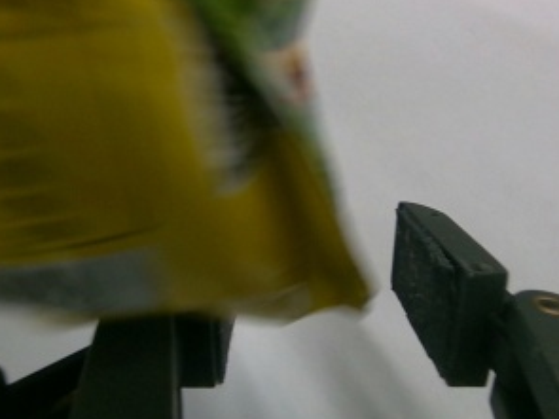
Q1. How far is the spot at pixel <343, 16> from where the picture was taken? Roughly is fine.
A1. Close to 26 centimeters.

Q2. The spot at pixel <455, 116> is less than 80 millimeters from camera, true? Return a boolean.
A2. false

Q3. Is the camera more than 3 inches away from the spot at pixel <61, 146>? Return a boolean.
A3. false

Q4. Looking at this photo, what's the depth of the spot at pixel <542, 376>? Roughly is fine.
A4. Around 5 centimeters.

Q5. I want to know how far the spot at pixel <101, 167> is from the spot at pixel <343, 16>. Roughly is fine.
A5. About 25 centimeters, straight-line.

